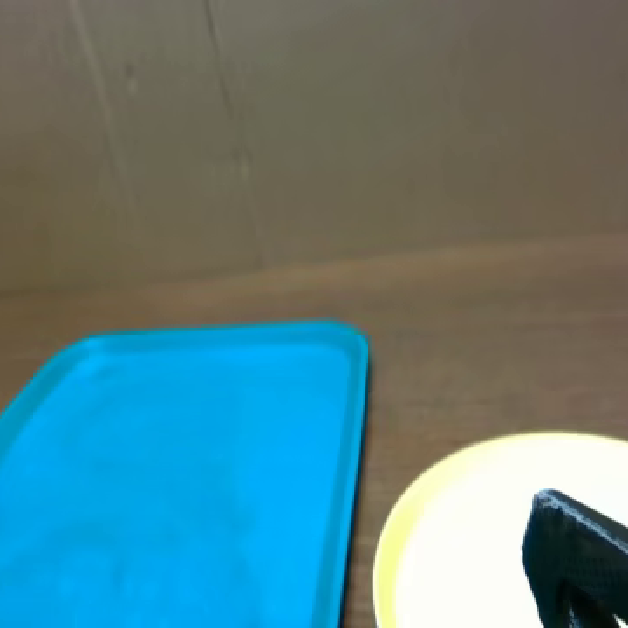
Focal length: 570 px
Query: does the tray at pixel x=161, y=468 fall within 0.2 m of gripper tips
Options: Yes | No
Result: No
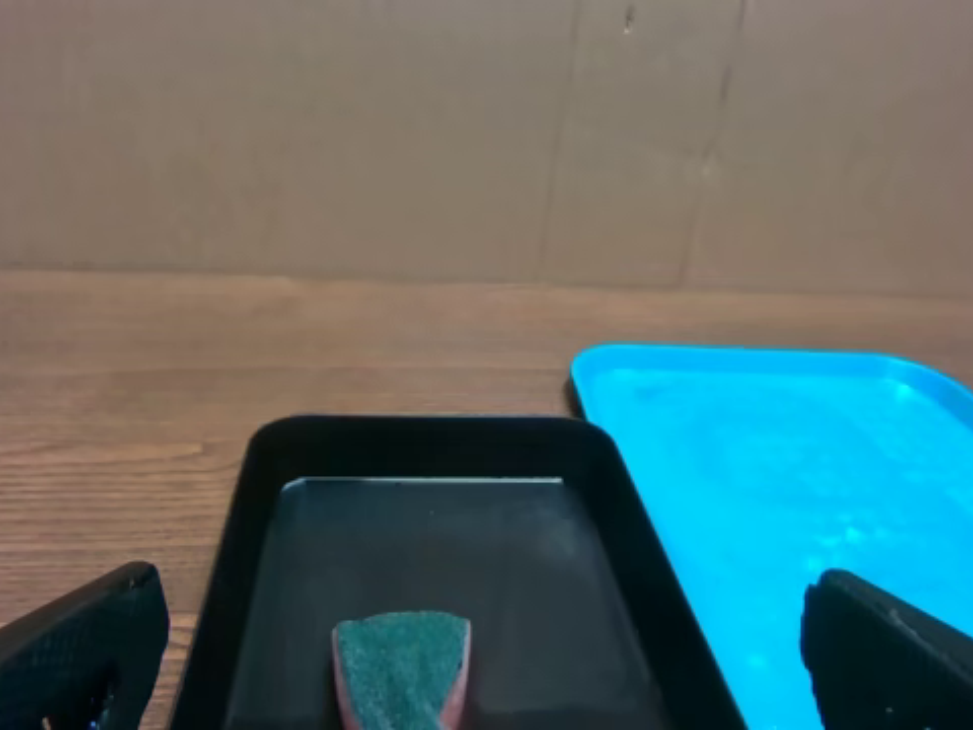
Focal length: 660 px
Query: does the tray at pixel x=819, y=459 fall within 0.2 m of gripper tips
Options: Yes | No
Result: No
